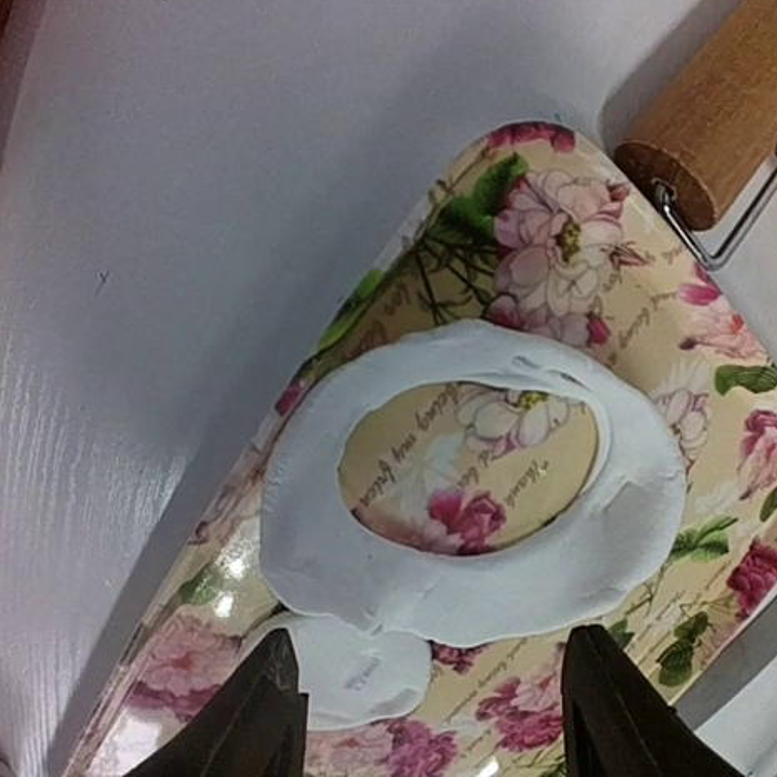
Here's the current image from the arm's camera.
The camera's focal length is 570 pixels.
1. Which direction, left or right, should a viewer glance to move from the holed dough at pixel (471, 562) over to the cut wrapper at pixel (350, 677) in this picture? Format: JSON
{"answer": "left"}
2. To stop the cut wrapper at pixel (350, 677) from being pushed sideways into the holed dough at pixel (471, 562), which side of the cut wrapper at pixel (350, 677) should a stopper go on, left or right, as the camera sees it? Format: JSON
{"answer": "right"}
